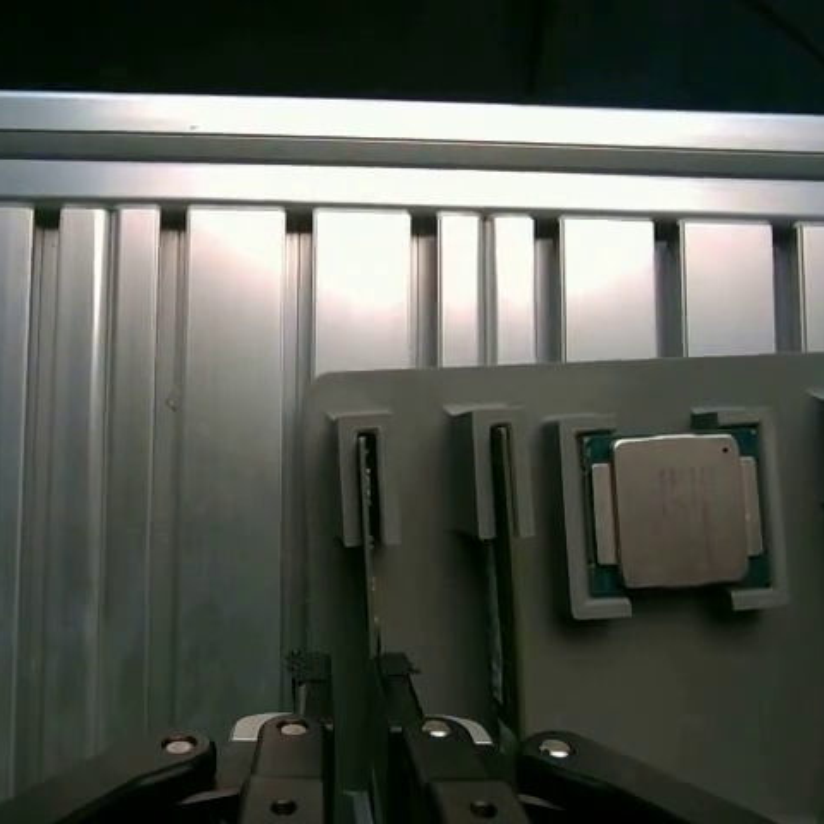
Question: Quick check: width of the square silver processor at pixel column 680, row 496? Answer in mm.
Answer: 38mm.

